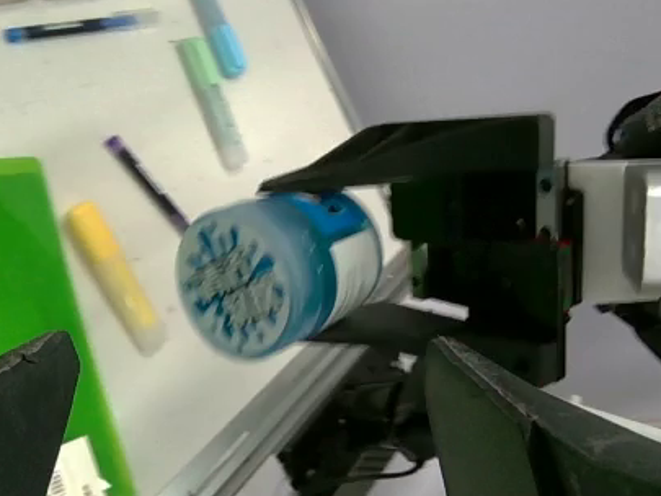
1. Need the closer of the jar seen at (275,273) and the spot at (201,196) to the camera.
The jar seen at (275,273)
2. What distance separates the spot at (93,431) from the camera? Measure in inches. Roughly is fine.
16 inches
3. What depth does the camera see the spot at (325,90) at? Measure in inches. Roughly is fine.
28 inches
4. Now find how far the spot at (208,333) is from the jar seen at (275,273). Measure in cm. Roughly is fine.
5 centimeters
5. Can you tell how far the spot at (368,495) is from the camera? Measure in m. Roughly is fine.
0.64 meters
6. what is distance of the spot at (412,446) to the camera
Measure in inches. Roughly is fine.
21 inches
